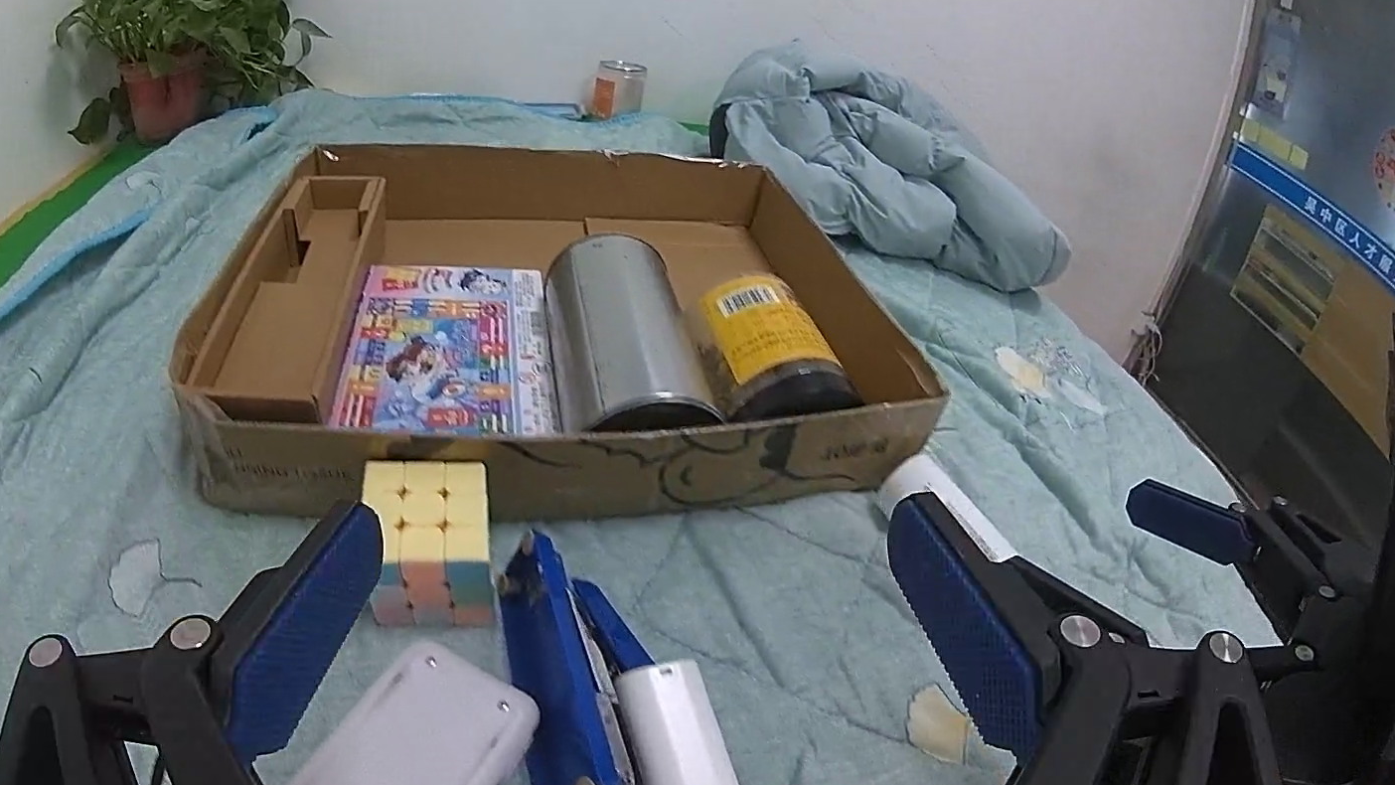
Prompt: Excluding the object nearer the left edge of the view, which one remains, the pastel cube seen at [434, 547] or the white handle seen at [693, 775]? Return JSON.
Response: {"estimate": "the white handle"}

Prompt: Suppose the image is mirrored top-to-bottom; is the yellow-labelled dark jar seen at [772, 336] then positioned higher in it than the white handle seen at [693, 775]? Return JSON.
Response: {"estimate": "no"}

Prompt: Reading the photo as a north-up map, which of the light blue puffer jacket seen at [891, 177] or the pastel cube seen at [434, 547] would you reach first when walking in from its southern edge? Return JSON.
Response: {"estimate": "the pastel cube"}

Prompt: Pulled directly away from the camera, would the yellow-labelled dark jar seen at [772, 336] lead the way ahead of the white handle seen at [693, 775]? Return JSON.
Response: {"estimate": "yes"}

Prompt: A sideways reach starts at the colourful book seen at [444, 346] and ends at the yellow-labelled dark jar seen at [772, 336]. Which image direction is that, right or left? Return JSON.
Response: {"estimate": "right"}

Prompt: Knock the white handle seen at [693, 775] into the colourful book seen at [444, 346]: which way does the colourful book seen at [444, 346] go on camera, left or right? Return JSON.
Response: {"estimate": "left"}

